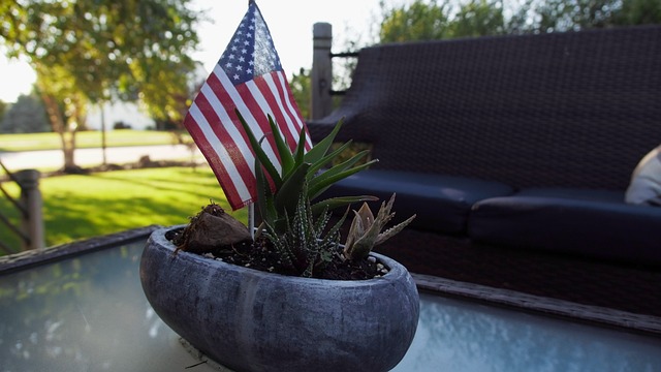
Question: Find the true width of the wooden post at (321, 70). (Unit: metres) Leave out the unit.
Answer: 0.09

Question: camera to the sofa seat cushion at (421, 196) distance pls
(Unit: metres) Leave out the unit.
Answer: 2.08

